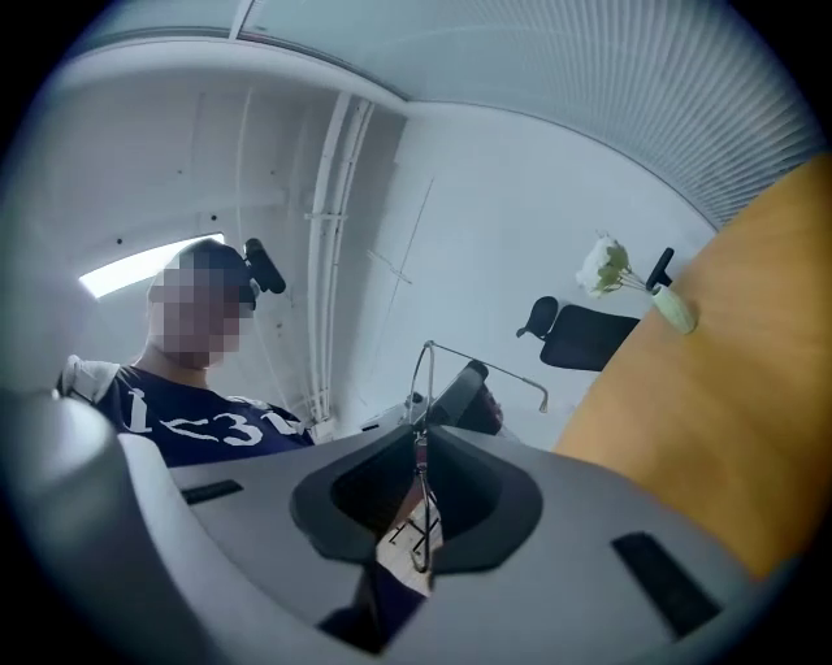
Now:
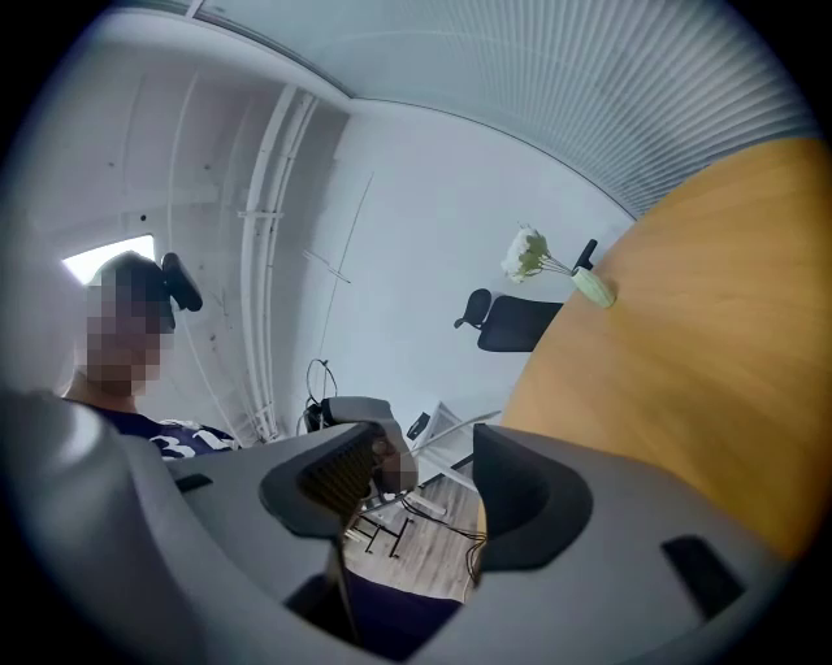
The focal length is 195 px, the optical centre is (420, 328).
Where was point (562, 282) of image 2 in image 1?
[639, 298]
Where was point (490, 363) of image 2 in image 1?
[554, 377]
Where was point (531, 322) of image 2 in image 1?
[601, 338]
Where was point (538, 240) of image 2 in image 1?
[619, 252]
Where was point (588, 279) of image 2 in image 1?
[669, 300]
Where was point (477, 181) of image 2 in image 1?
[544, 181]
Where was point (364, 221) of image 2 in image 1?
[427, 223]
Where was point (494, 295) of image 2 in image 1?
[561, 304]
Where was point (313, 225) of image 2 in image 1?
[377, 226]
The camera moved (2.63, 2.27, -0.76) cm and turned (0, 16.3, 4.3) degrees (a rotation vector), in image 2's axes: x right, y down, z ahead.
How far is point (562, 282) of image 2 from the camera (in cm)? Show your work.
Match in image 1: (639, 298)
Lens distortion: too large to triangulate
Depth: about 105.8 cm
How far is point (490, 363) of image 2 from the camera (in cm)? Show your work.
Match in image 1: (554, 377)
Lens distortion: too large to triangulate
Depth: about 144.6 cm
